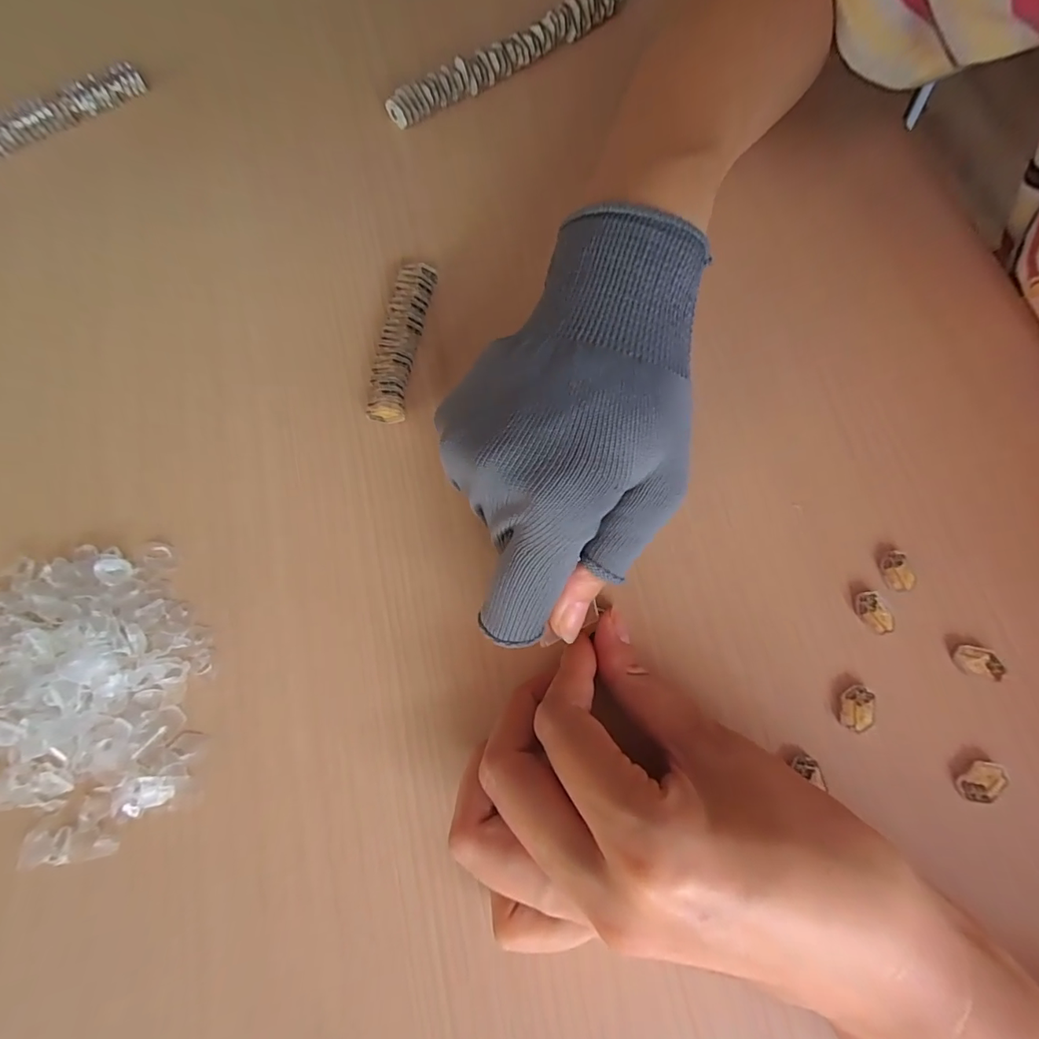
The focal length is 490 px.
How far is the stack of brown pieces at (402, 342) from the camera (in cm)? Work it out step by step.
Opposite edges: (419, 262), (380, 422)
Physical span ≈ 7.5 cm
Apparent span = √((419 − 380)² + (422 − 262)²) = 165 px
Distance = focal length × physical span / apparent span = 490 × 7.5 / 165 = 22.3 cm
